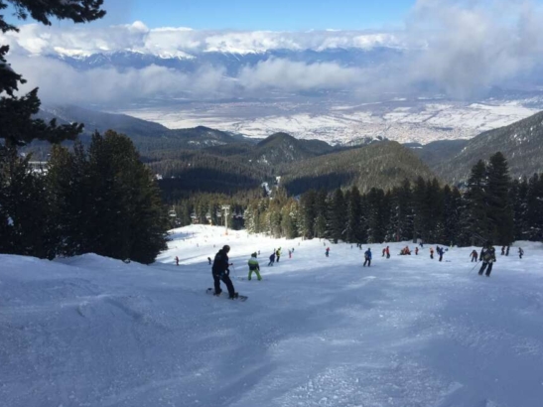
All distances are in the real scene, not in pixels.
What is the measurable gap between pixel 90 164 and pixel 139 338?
25.3 m

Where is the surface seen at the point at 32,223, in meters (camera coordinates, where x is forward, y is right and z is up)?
(27.20, -15.42, -1.31)

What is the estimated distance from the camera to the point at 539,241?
5405 cm

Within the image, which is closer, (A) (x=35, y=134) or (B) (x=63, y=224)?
(A) (x=35, y=134)

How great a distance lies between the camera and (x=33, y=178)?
1120 inches

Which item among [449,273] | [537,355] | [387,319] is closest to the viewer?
[537,355]

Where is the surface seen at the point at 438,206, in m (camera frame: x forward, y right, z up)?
(62.58, 24.65, -0.52)

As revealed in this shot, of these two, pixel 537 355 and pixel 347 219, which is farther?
pixel 347 219

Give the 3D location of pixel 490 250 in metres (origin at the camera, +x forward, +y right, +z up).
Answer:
(21.05, 10.91, -2.35)

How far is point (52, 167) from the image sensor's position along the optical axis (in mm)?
35928

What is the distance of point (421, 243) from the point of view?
188 feet

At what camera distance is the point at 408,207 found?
220ft

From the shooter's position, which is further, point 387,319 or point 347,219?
point 347,219

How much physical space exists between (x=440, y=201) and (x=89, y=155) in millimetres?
49607

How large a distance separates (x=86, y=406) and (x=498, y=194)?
2035 inches

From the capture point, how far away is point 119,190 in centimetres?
3164

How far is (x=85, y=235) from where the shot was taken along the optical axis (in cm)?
3083

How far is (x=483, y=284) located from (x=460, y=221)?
4558 centimetres

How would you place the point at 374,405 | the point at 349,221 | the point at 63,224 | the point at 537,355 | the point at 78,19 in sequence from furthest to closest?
the point at 349,221
the point at 63,224
the point at 78,19
the point at 537,355
the point at 374,405

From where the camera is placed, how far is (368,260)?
31245 mm

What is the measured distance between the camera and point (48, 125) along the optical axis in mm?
9995

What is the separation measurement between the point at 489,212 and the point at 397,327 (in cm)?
4286

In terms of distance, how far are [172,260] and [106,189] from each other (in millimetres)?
35300
